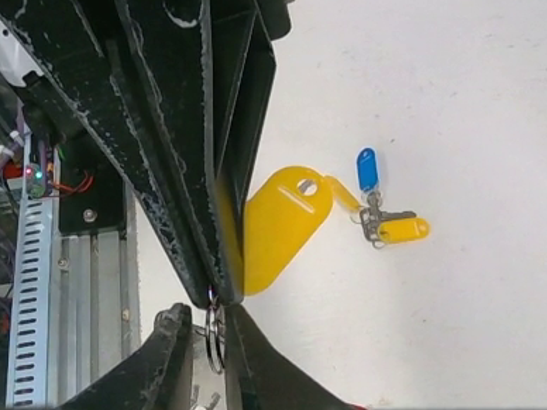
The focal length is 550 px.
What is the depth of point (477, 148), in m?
0.546
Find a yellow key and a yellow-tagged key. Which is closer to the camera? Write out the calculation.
Yellow key: at (344, 196), depth ≈ 53.5 cm
Yellow-tagged key: at (293, 200), depth ≈ 16.8 cm
Depths: 16.8 < 53.5
Answer: yellow-tagged key
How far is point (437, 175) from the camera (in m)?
0.539
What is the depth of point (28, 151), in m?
0.623
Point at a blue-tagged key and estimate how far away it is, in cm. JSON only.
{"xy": [367, 162], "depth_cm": 53.9}
